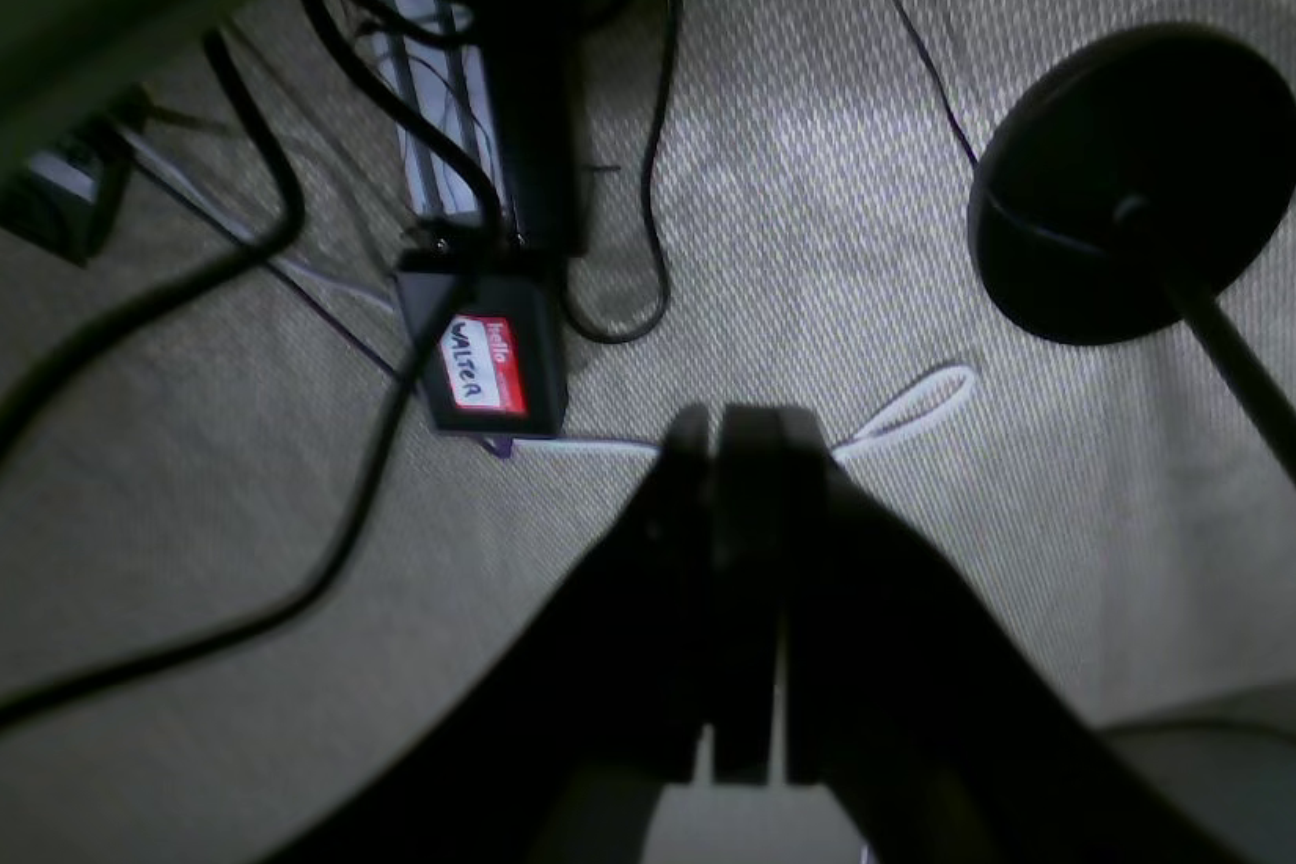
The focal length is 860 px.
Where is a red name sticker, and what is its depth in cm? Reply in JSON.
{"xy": [481, 355], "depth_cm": 58.3}
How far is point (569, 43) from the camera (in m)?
0.494
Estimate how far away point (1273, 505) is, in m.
0.838
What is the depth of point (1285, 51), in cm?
54.0
